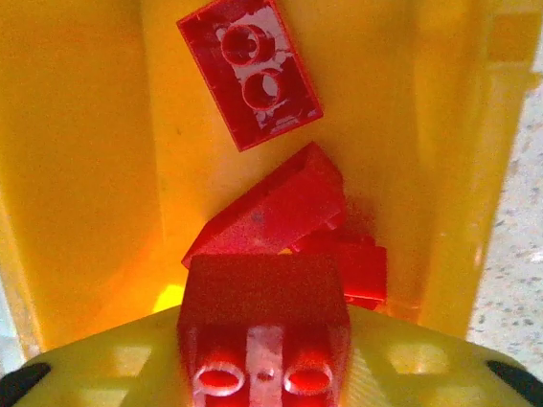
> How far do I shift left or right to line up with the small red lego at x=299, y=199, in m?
0.012 m right
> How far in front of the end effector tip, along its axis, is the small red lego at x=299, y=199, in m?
About 0.044 m
